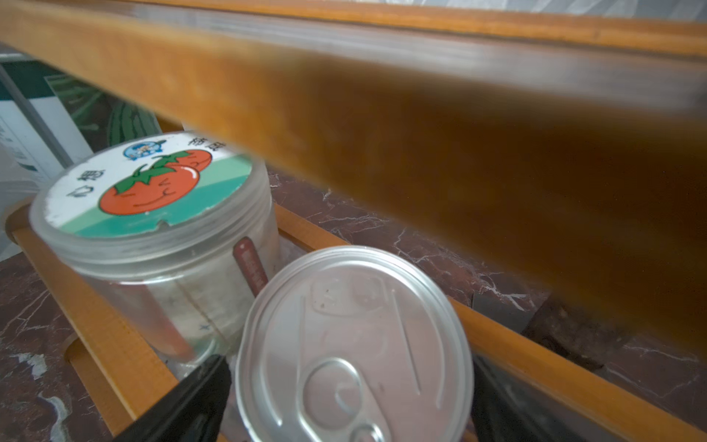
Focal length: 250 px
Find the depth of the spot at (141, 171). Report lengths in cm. 10.8 centimeters.
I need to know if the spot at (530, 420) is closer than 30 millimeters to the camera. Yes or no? No.
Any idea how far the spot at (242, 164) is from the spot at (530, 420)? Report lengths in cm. 12.7 centimeters.
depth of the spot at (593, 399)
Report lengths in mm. 121 millimeters.
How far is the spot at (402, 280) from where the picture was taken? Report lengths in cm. 9.9 centimeters.
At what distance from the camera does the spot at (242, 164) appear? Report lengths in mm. 112 millimeters.
